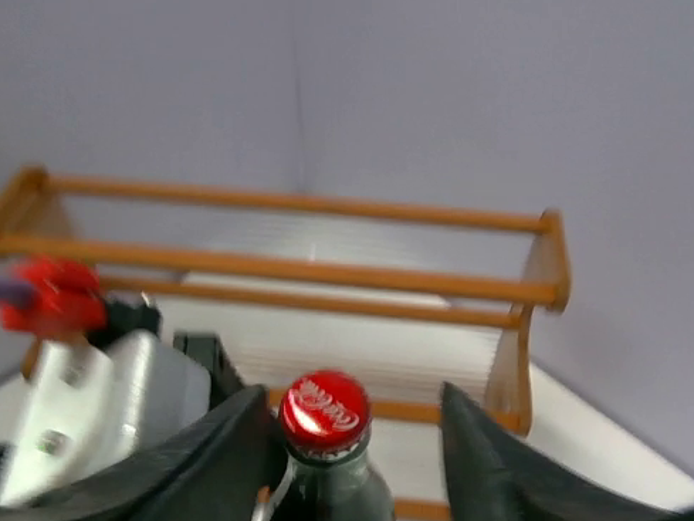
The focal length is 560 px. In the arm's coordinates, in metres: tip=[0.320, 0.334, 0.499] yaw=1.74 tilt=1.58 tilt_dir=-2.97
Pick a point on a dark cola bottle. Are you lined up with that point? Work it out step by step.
Dark cola bottle: at (329, 510)
Going straight down, the gripper lands at: (353, 481)
Offset right in the image ≈ -0.008 m
Offset up in the image ≈ -0.002 m
Image right, in the arm's axes = (cos(yaw), sin(yaw)) = (cos(1.74), sin(1.74)) = (-0.168, 0.986)
Image up, in the arm's axes = (-sin(yaw), cos(yaw)) = (-0.986, -0.168)
Move = offset right × image right + offset up × image up = -0.008 × (-0.168, 0.986) + (-0.002) × (-0.986, -0.168) = (0.003, -0.008) m
Target = tip + move = (0.320, 0.334) + (0.003, -0.008) = (0.323, 0.326) m
Length of the move = √(0.003² + (-0.008)²) = 0.009 m
Lined up (within 0.02 m)? 0.009 < 0.02, so yes
